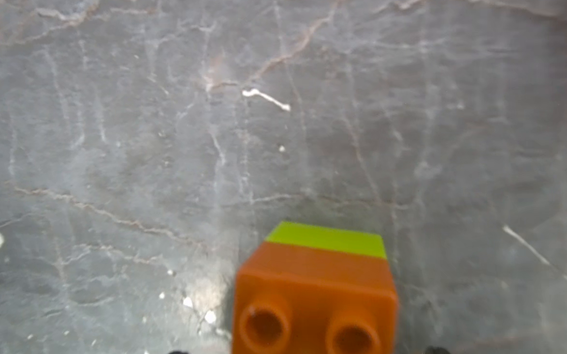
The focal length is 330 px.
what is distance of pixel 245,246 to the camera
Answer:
10.6 centimetres
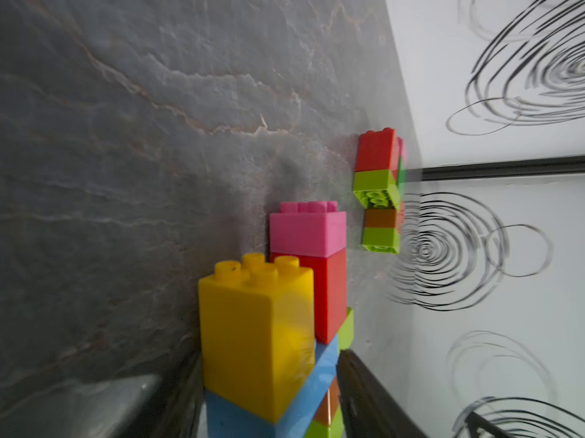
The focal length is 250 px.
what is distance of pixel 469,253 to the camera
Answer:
70.6 centimetres
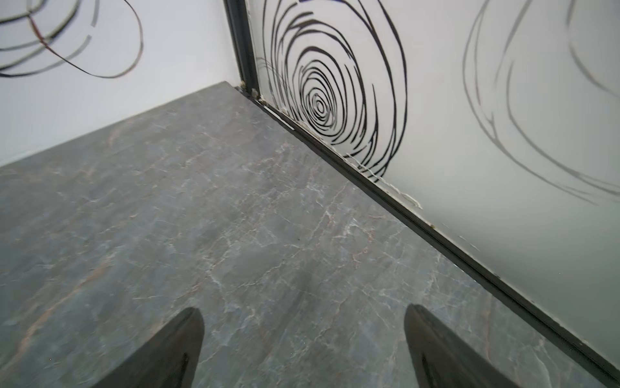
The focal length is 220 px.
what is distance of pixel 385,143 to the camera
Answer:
28.8 centimetres
